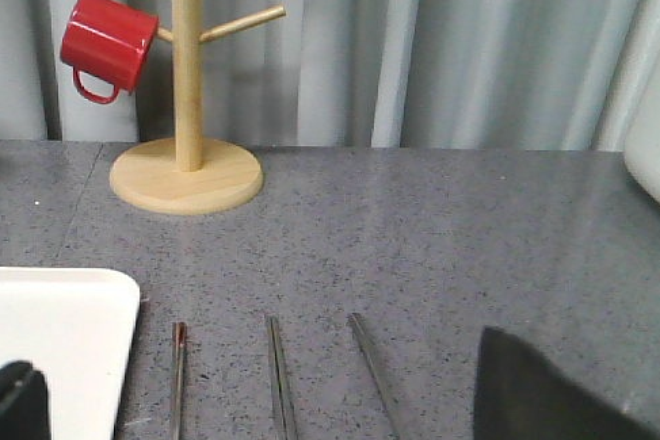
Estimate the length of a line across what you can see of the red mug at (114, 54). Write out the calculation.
Real size ≈ 7.1 cm
Edge pixels: (64, 36), (143, 65)
Apparent size = √((143 - 64)² + (65 - 36)²) = 84 px
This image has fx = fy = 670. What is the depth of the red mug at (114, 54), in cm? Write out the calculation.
Depth = focal length × real size / apparent size = 670 × 7.1 / 84 = 56.6 cm
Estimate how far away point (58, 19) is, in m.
0.672
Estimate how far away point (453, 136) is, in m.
0.754
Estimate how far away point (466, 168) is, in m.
0.703
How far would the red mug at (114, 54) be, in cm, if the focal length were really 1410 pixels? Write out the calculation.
Depth = focal length × real size / apparent size = 1410 × 7.1 / 84 = 119.2 cm
